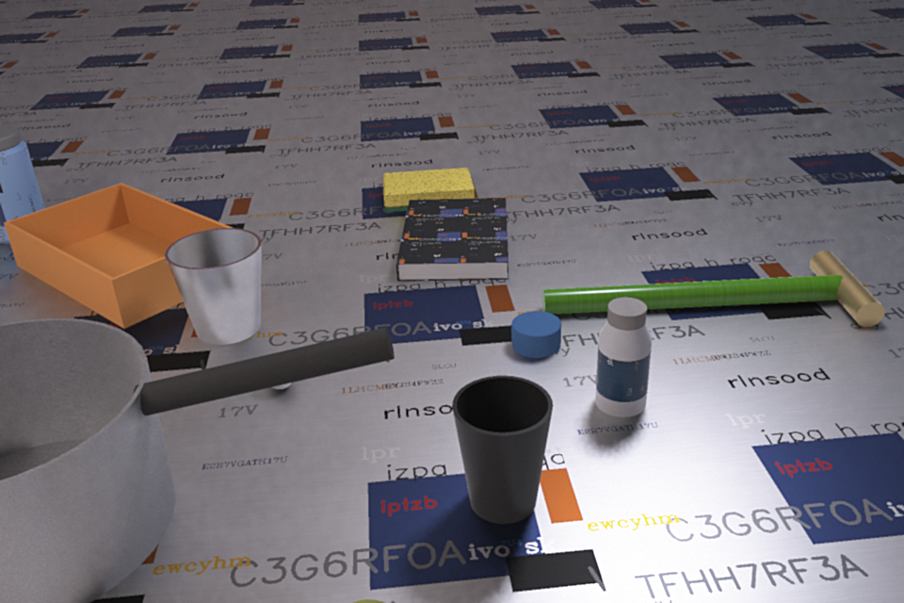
The z-distance from the camera to the bottle seen at (623, 359) is 68.2 cm.
Of the pair point (225, 336) and the book seen at (454, 240), the one farther out is the book seen at (454, 240).
Between point (828, 186) and the cup seen at (503, 456), the one lying at greater depth is point (828, 186).
The bottle seen at (623, 359) and point (153, 204) sit about 62.2 cm from each other.
Of point (153, 204) and point (788, 287), the more remote from the camera is point (153, 204).
From where the picture was taken, point (21, 461) is about 68.2 cm away.
